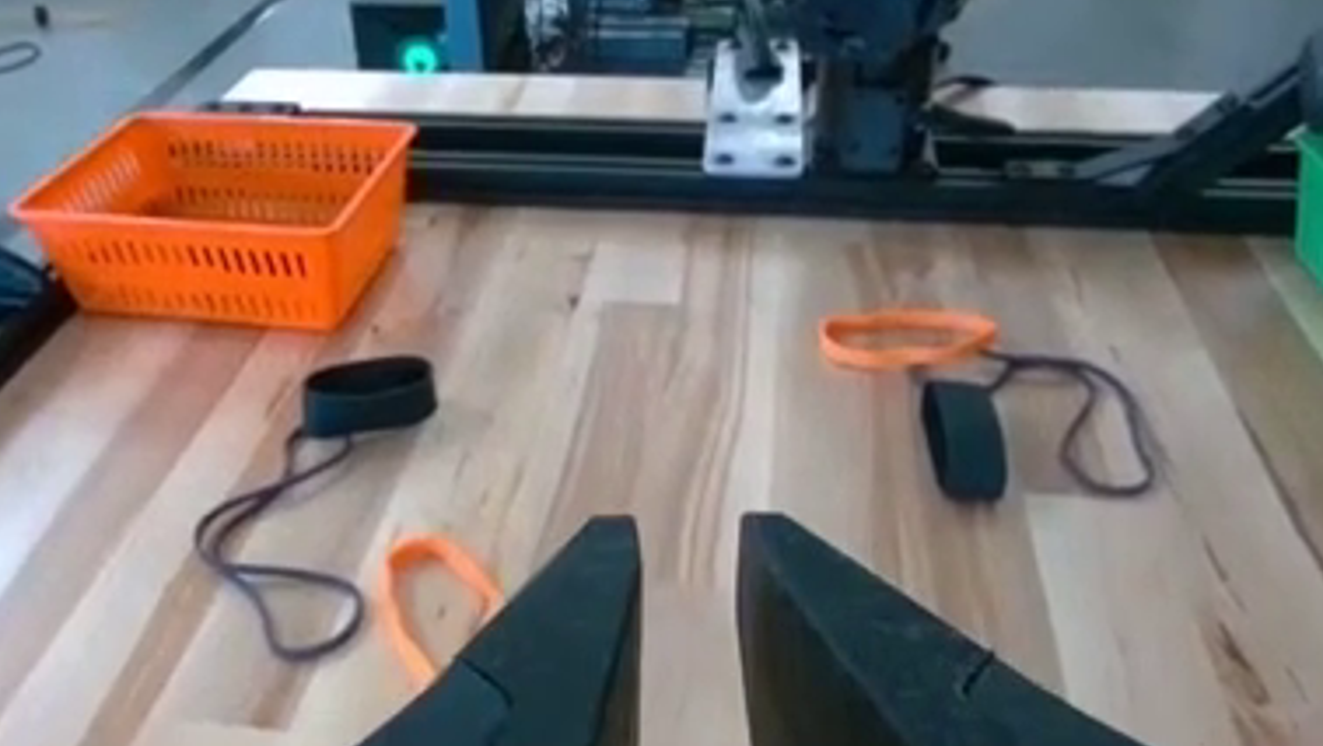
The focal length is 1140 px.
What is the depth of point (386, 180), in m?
0.52
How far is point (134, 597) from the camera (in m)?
0.37
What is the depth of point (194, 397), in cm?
46.4
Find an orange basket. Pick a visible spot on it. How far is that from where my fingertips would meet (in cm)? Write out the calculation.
Where the fingertips would meet: at (700, 572), depth ≈ 11.0 cm
Orange basket: at (264, 190), depth ≈ 57.8 cm
Ahead = object depth − fingertip depth = 57.8 − 11.0 = 46.8 cm
Right of the fingertips ≈ -17.9 cm
Down from the fingertips ≈ -11.2 cm
Distance = √(ahead² + right² + down²) = √(46.8² + (-17.9)² + (-11.2)²) = 51.3 cm
